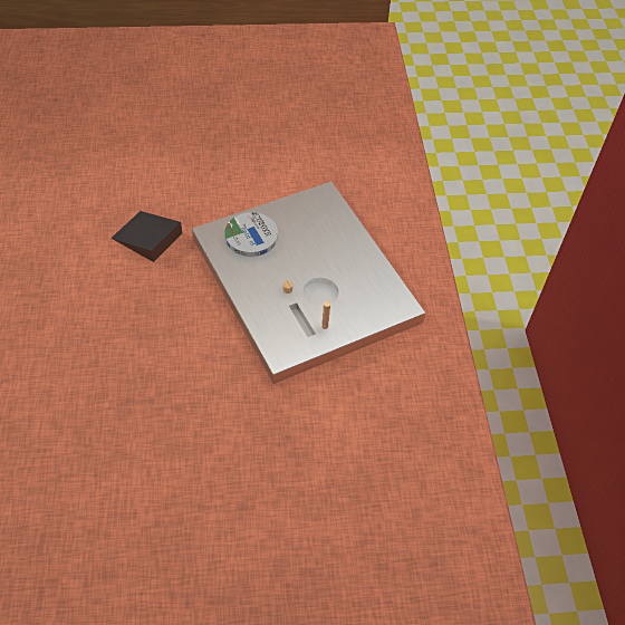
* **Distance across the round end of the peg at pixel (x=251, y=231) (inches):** 2.1
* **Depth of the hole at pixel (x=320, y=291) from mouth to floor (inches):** 0.3
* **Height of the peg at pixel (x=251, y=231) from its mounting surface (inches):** 0.3
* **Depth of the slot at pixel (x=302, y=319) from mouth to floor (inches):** 0.4
